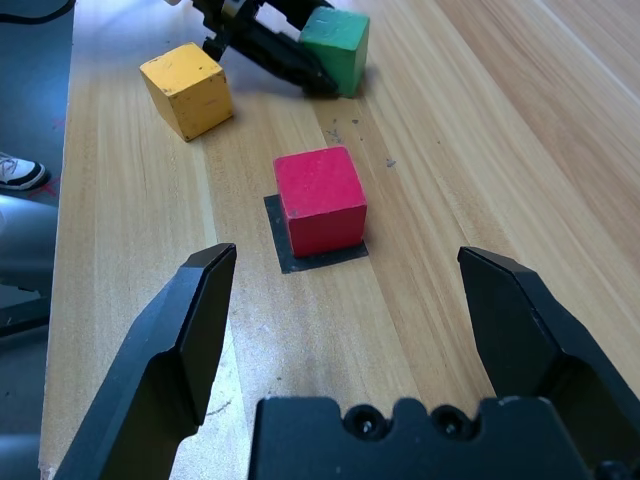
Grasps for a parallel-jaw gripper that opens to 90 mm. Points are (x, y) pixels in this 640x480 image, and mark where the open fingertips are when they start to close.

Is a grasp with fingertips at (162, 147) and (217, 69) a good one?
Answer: No

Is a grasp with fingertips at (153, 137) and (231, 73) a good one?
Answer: No

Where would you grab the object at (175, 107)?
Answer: [[142, 85], [216, 143]]

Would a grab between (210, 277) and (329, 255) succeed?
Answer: No

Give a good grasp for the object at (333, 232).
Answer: [[263, 225], [372, 202]]

